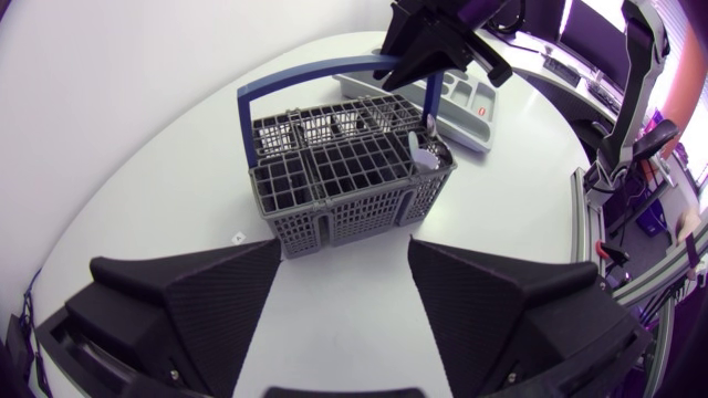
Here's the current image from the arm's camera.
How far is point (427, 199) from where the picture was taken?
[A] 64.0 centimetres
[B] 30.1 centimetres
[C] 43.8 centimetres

B

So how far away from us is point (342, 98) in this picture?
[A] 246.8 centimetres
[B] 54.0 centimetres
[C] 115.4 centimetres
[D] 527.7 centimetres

B

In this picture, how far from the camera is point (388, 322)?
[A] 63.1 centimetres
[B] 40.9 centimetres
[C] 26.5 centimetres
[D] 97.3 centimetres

C

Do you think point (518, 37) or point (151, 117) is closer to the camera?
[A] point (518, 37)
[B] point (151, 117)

B

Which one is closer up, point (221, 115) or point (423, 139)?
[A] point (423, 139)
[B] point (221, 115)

A

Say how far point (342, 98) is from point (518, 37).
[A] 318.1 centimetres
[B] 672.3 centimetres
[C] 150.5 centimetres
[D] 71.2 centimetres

C

